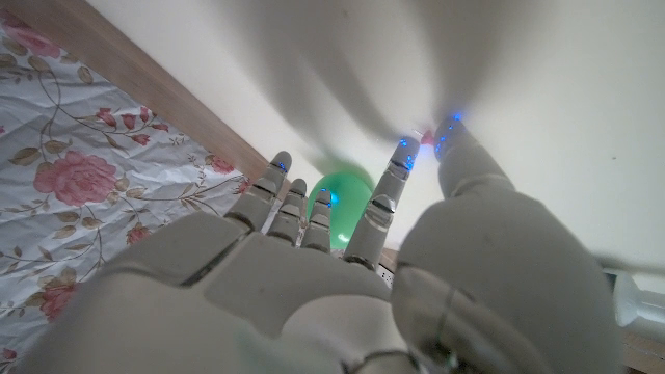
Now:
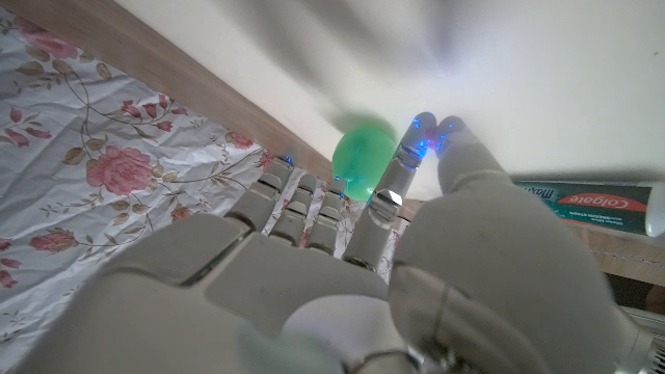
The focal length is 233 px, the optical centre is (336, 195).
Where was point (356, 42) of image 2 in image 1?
[341, 92]
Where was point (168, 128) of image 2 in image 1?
[144, 141]
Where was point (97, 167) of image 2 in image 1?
[50, 172]
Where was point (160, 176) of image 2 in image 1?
[124, 190]
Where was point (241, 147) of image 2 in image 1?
[221, 171]
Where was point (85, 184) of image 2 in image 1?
[31, 188]
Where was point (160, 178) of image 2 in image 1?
[123, 192]
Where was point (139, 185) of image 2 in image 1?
[97, 197]
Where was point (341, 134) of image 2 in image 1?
[321, 175]
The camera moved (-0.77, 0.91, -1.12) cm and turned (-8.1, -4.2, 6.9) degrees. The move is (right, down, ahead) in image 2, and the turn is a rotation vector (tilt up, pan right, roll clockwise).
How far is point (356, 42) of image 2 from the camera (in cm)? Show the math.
Match in image 1: (341, 92)
Lens distortion: small, but non-square pixels can throw off triangulation
Estimated depth ≈ 14.8 cm
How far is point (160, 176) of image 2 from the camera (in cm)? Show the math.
Match in image 1: (124, 190)
Lens distortion: small
Corrected for the turn = (124, 190) rotated by (8.1, 4.2, -6.9) degrees = (151, 181)
Parallax in x = 151 - 160 = -9 px, too small to triangulate
Estimated depth ≈ 43.8 cm
